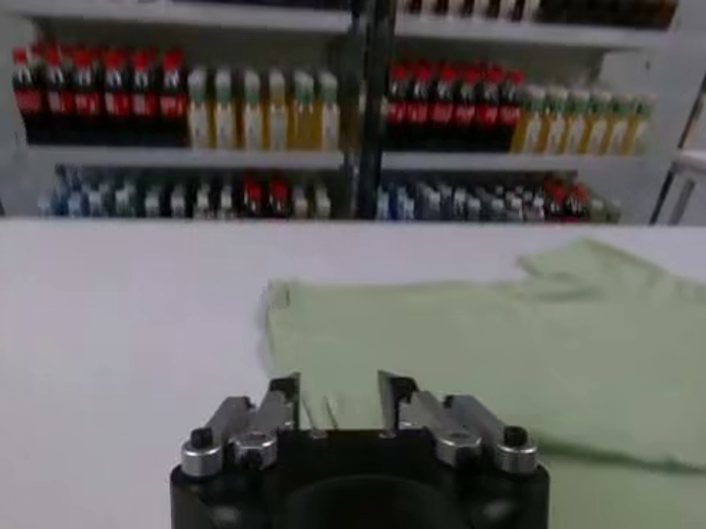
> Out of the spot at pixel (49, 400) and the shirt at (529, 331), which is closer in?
the spot at pixel (49, 400)
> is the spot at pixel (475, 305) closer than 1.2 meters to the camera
yes
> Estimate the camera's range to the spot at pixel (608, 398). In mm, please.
419 millimeters
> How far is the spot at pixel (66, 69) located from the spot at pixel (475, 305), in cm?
119.8 centimeters
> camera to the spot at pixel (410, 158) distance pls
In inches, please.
55.5 inches
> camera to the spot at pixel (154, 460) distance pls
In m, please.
0.312 meters
